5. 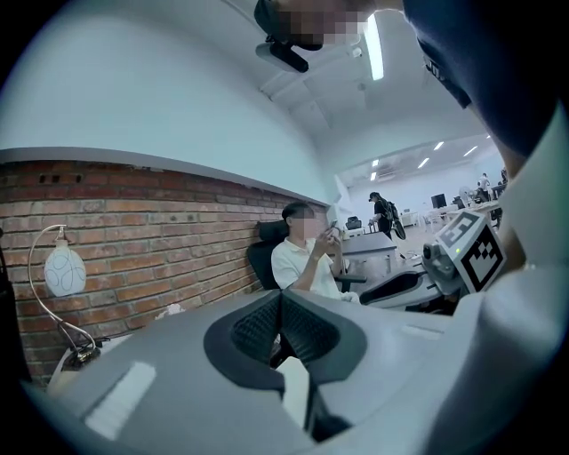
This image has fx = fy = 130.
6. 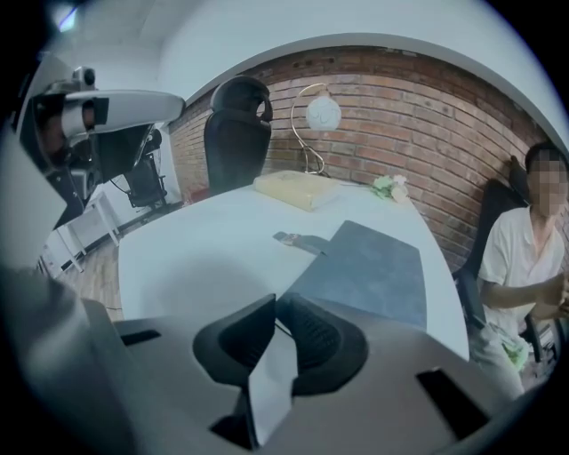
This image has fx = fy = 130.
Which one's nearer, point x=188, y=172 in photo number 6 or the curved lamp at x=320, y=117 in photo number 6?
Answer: curved lamp at x=320, y=117 in photo number 6
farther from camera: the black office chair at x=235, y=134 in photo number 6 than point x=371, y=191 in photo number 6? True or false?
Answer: false
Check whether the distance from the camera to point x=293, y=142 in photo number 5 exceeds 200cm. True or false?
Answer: false
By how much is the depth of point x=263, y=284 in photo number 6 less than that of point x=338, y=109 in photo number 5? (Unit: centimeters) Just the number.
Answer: 209.2
